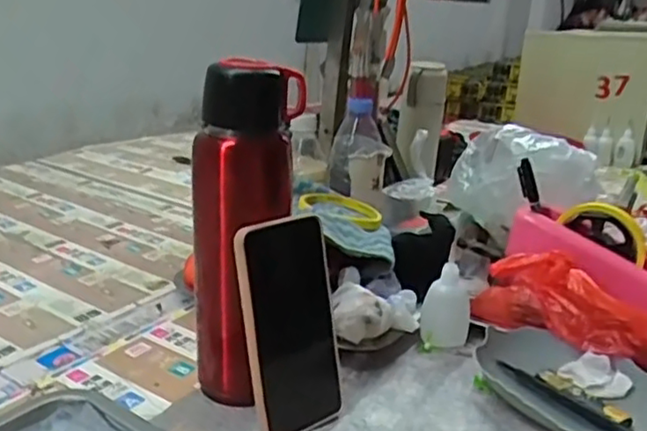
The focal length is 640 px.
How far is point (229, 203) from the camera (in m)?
0.479
